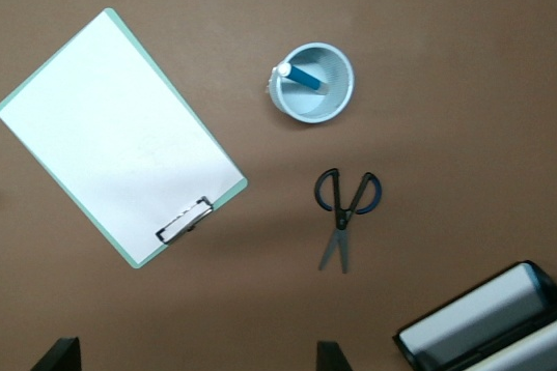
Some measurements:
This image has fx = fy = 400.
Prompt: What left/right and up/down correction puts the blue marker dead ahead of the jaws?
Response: About 78 millimetres to the right and 175 millimetres up.

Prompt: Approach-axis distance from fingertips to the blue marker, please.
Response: About 303 millimetres along the axis.

